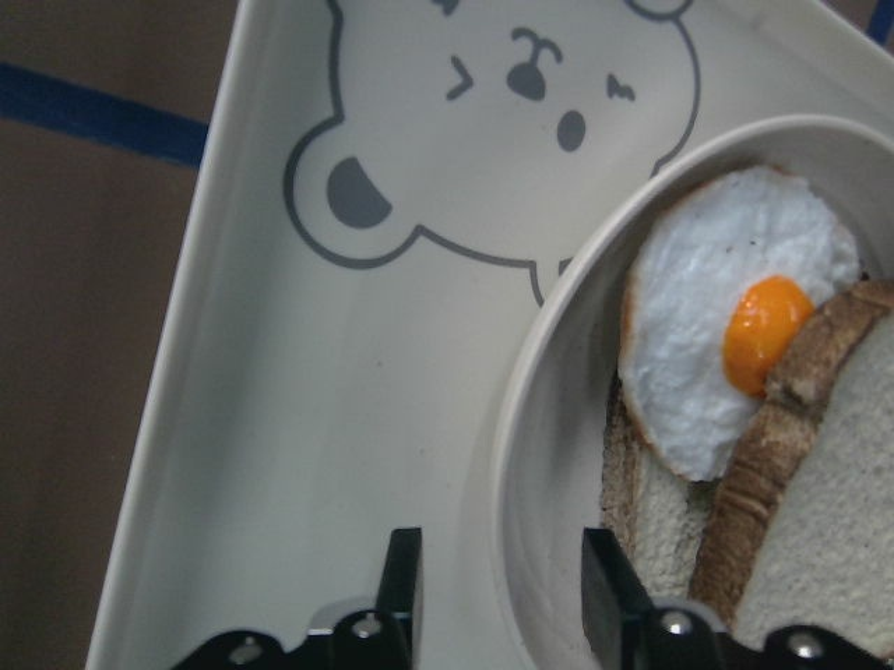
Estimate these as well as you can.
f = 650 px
Fingertips to the plate at column 548, row 450: how far, in centimetres?
4.7 centimetres.
